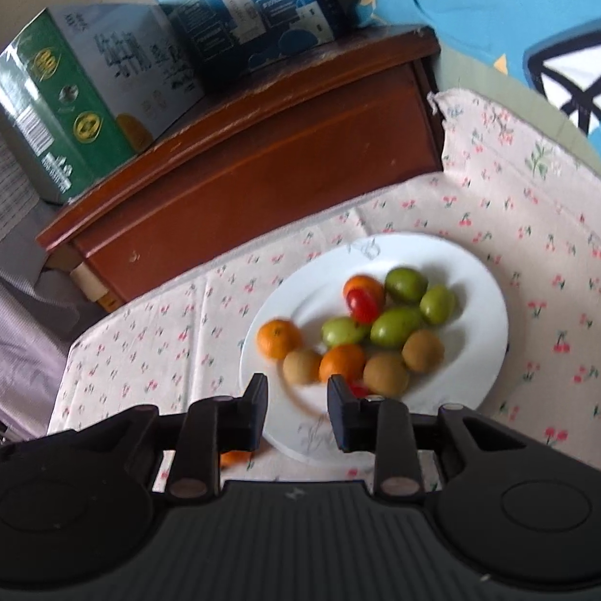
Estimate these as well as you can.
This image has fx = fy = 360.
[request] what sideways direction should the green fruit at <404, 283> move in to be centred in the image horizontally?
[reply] left
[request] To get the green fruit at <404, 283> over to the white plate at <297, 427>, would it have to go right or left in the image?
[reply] left
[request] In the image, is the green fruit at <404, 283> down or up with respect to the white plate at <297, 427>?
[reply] up
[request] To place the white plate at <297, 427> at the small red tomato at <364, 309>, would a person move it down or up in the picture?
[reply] up
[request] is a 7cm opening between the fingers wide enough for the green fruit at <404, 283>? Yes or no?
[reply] yes
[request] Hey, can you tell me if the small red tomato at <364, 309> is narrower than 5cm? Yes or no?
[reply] yes
